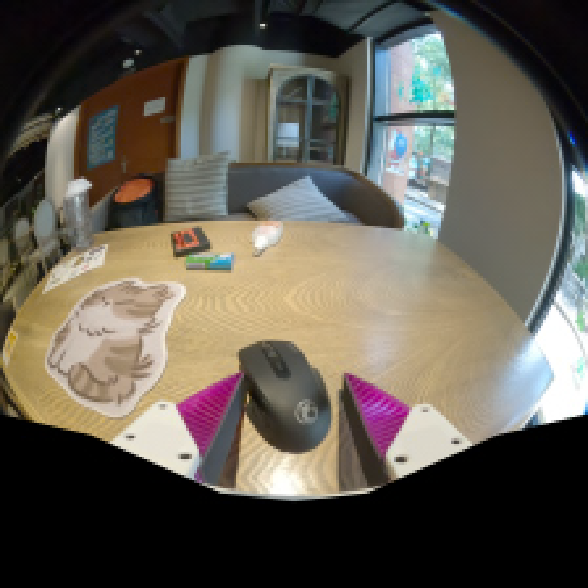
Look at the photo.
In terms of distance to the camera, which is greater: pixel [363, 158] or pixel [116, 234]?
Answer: pixel [363, 158]
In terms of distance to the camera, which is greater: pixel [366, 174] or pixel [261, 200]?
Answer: pixel [366, 174]
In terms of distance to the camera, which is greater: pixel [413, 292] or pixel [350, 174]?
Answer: pixel [350, 174]
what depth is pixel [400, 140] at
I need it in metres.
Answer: 1.42
